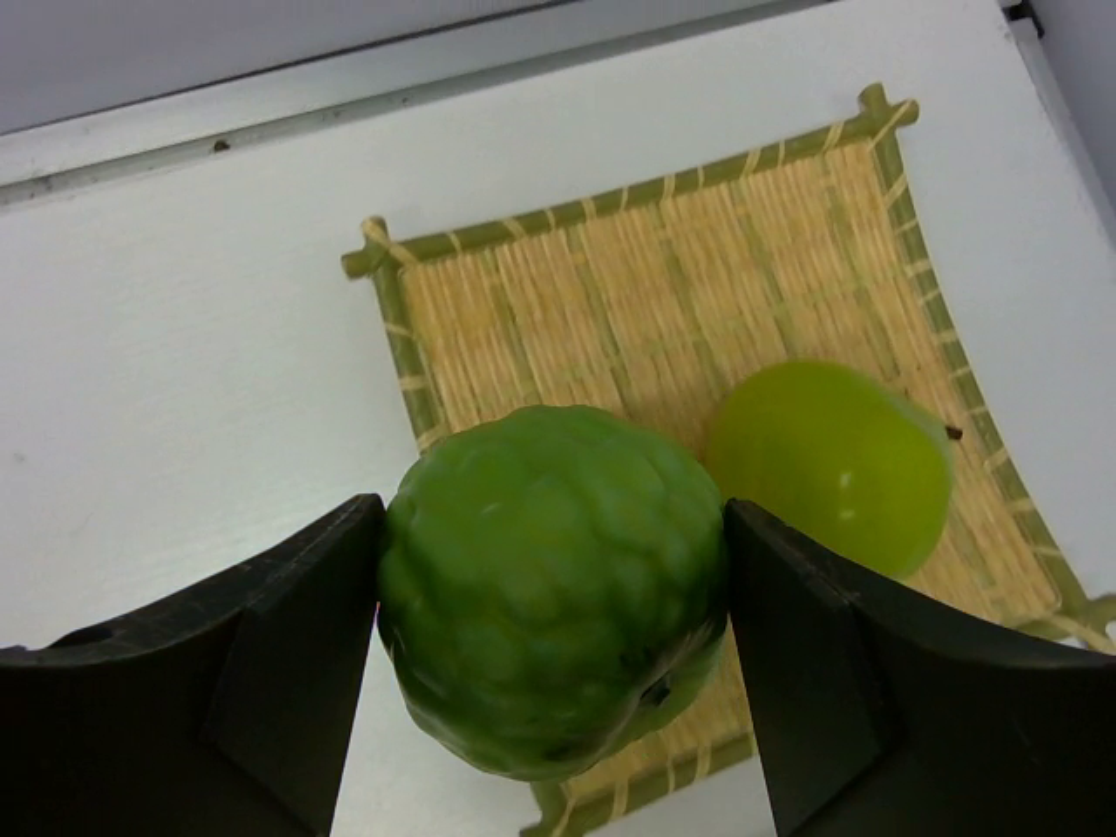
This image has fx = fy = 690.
<question>Shove the smooth yellow-green round fruit at <832, 461> away from the dark green bumpy fake fruit at <543, 558>: does it go right or left in this picture?</question>
<answer>right</answer>
<question>In the camera's view, which way would the smooth yellow-green round fruit at <832, 461> need to slide to line up with the dark green bumpy fake fruit at <543, 558>: left or right?</question>
<answer>left</answer>
<question>Towing the dark green bumpy fake fruit at <543, 558> and the smooth yellow-green round fruit at <832, 461> away from the lens together, is the smooth yellow-green round fruit at <832, 461> the trailing one?</question>
<answer>no</answer>
<question>If a robot cleared objects in order of distance from the camera, nearest first, would the smooth yellow-green round fruit at <832, 461> be cleared before the dark green bumpy fake fruit at <543, 558>?</question>
<answer>no</answer>
